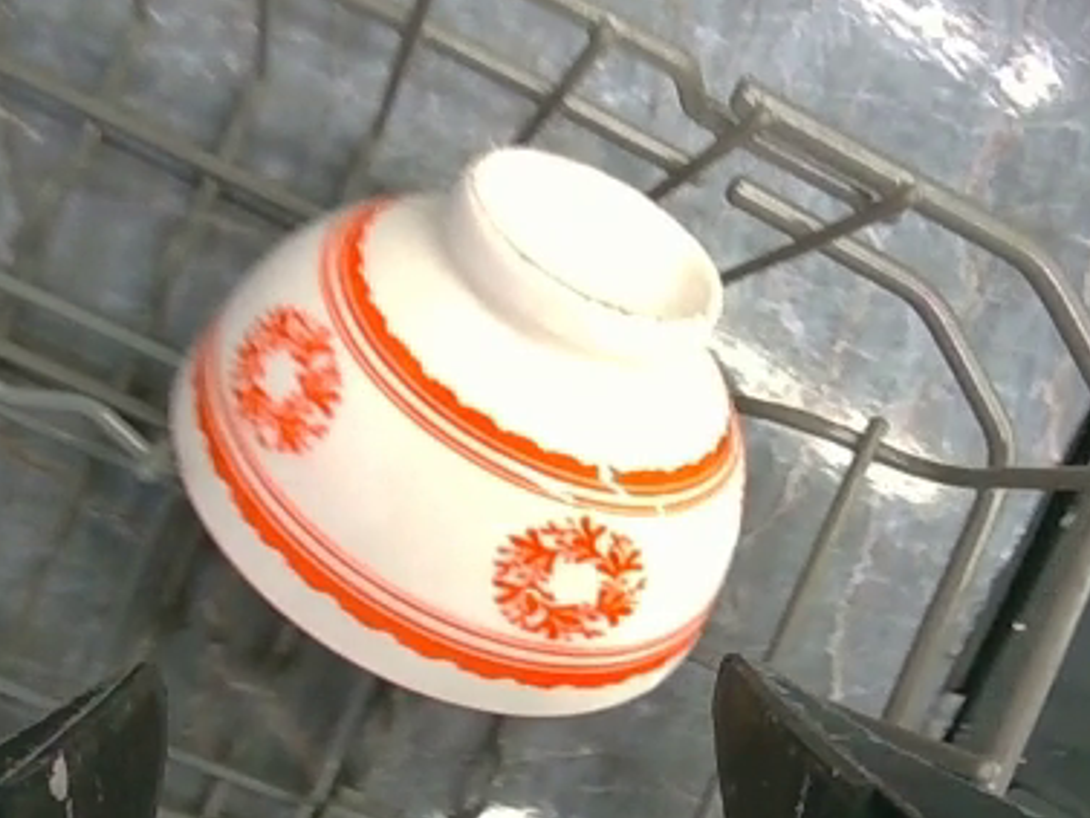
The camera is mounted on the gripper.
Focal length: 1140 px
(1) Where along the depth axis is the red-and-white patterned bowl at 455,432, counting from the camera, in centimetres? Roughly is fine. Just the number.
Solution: 17
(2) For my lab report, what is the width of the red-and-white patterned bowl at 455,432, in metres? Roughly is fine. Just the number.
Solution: 0.10
